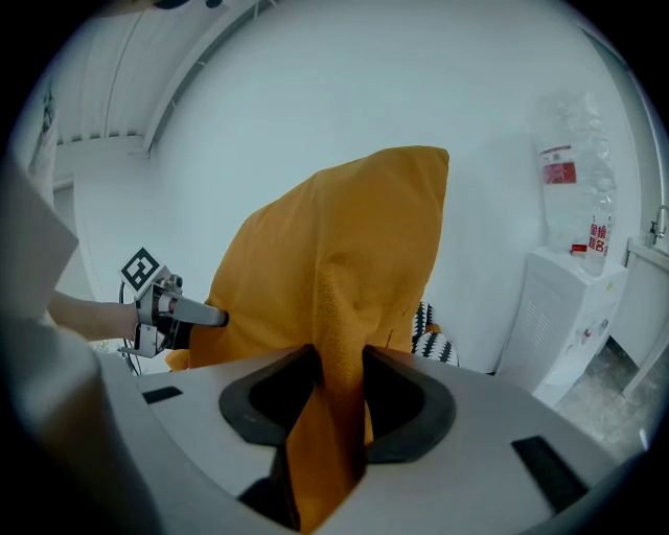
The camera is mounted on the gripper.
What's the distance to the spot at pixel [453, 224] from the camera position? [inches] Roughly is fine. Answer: Maybe 19 inches.
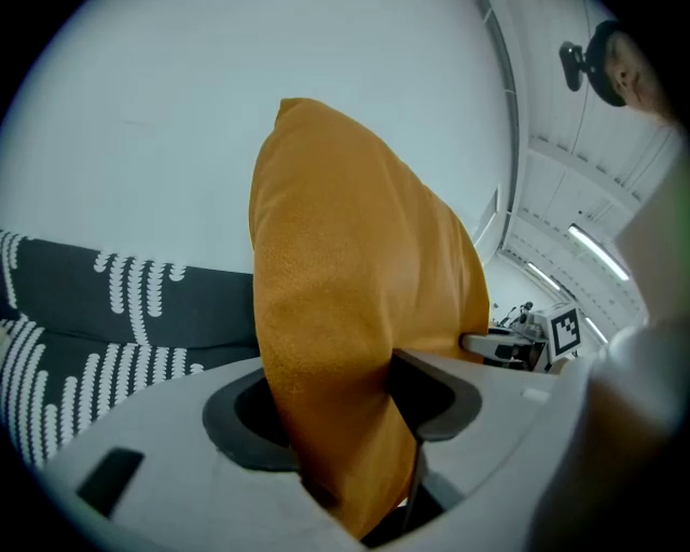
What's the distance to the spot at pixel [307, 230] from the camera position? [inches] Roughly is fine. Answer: Maybe 3 inches.
